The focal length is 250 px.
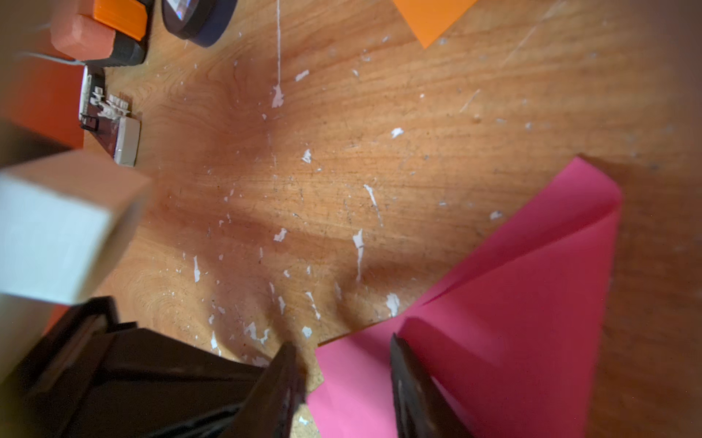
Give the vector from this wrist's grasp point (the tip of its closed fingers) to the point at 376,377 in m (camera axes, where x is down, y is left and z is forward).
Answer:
(0.010, -0.012, 0.003)

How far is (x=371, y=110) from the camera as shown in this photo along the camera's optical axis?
4.31 inches

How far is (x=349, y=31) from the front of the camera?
11.9 centimetres

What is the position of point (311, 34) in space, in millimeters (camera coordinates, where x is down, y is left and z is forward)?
(-91, 18, 133)

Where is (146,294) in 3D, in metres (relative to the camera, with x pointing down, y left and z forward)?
(0.077, 0.203, 0.254)

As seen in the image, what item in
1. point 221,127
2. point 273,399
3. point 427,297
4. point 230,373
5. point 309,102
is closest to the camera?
point 273,399

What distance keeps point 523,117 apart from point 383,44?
6.4 cm

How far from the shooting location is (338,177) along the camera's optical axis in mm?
118

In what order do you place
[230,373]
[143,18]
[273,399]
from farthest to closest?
[143,18] > [230,373] > [273,399]

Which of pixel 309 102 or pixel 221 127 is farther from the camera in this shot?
pixel 221 127

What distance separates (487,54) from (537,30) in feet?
0.04

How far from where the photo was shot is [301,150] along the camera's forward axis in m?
0.13

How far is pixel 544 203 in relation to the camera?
73 millimetres

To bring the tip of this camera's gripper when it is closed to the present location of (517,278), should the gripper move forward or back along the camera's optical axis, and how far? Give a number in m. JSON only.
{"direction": "back", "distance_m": 0.022}

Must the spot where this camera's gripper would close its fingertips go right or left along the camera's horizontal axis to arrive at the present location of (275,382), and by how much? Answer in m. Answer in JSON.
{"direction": "left", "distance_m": 0.021}

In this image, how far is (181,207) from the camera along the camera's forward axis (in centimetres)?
21.3

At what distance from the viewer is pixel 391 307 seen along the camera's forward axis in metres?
0.10

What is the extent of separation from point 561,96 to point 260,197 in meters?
0.14

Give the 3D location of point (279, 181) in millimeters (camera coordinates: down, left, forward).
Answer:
(-18, 37, 142)

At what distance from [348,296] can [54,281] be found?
9.1cm

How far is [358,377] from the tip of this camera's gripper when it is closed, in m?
0.02

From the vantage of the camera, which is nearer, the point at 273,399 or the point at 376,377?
the point at 273,399

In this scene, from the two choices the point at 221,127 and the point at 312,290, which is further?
the point at 221,127

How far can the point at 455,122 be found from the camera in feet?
0.29

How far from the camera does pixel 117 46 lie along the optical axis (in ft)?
0.85

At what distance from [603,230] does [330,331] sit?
0.10m

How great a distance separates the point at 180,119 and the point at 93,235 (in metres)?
0.20
